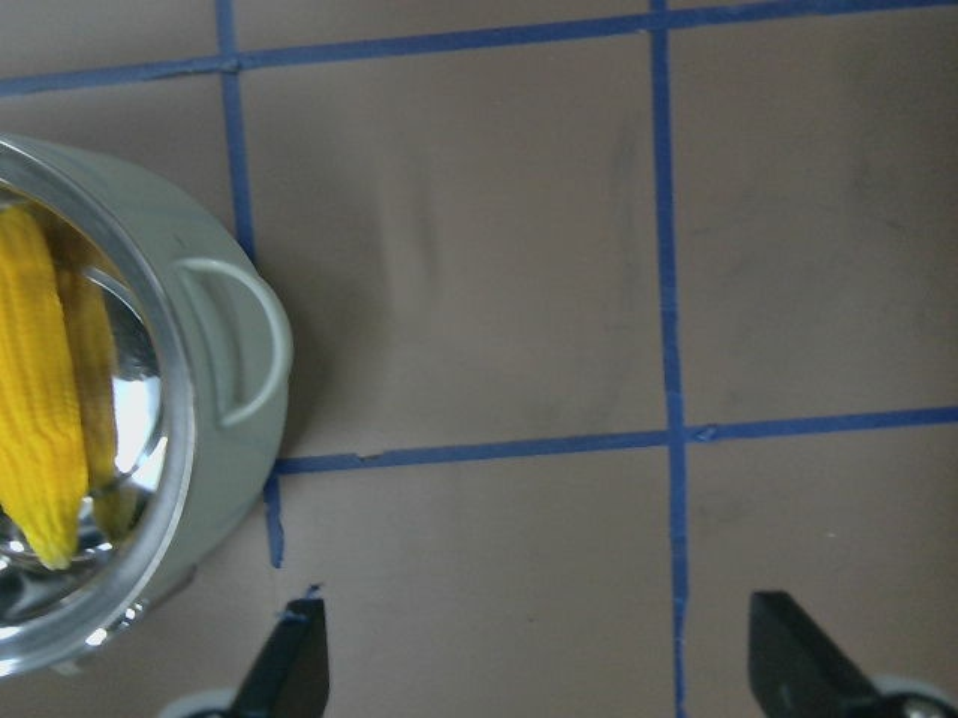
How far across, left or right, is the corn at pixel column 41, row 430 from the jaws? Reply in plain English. Probably 221 millimetres left.
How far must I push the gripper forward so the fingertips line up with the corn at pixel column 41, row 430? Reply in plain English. Approximately 165 millimetres.
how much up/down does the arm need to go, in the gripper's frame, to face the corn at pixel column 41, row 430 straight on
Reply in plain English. 8 millimetres up in the tool frame.
